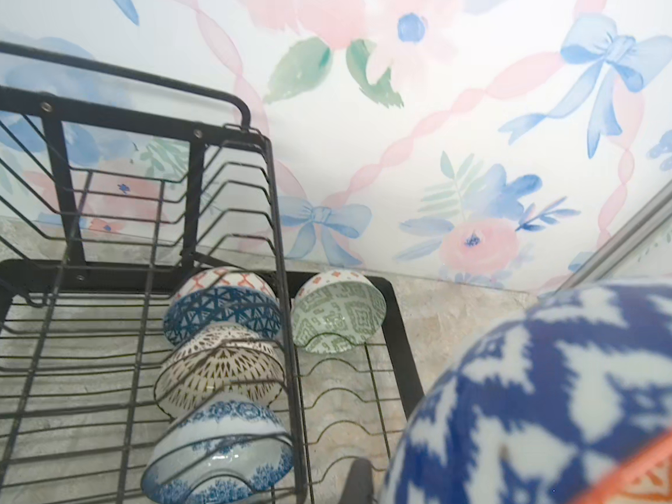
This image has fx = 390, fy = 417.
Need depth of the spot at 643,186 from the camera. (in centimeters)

It's 54.9 centimeters away.

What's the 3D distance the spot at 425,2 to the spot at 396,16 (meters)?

Looks like 0.031 meters.

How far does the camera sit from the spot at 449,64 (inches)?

Its depth is about 16.7 inches.

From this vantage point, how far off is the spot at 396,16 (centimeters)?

It's roughly 38.9 centimeters from the lens.

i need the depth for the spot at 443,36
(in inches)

Maybe 15.9 inches.

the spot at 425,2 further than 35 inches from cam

No

